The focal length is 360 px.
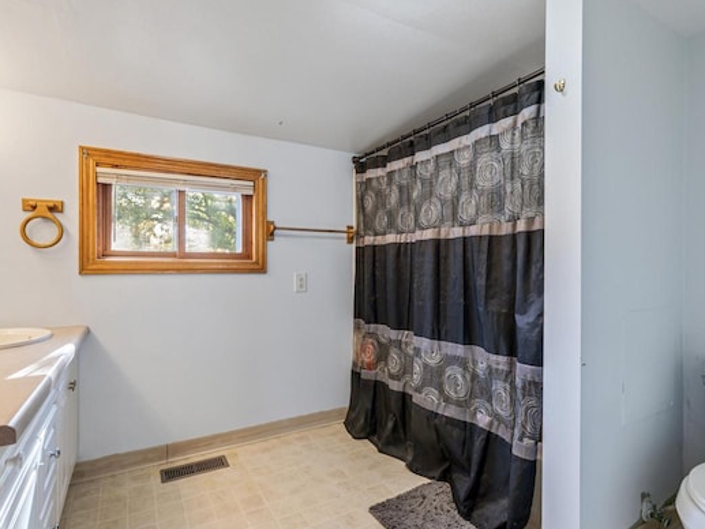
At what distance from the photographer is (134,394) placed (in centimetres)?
198

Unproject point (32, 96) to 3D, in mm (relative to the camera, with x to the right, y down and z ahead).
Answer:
(-1641, -860, 1744)

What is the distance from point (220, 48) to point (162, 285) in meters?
1.32

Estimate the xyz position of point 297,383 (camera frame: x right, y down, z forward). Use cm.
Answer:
(-39, 84, 251)

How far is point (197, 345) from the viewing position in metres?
2.16

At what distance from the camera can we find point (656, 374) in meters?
1.55

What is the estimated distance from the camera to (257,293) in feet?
7.72

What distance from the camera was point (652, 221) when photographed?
5.03 feet

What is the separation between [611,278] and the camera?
4.40ft

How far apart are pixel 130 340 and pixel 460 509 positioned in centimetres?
192

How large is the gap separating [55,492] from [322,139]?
2.25 metres

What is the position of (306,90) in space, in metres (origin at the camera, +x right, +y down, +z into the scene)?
(-0.24, -0.88, 1.81)

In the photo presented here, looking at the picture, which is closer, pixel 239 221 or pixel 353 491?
pixel 353 491

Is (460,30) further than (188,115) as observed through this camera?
No

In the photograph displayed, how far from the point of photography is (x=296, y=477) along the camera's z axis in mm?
1935

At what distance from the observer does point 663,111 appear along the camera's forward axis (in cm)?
159

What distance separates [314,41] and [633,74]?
1248 millimetres

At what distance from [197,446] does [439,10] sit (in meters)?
2.53

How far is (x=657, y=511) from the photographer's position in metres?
1.50

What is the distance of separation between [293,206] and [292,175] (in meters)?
0.22

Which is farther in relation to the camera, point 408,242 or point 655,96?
point 408,242

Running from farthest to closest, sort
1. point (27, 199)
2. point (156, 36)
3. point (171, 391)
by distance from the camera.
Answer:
1. point (171, 391)
2. point (27, 199)
3. point (156, 36)

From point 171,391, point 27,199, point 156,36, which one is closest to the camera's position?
point 156,36
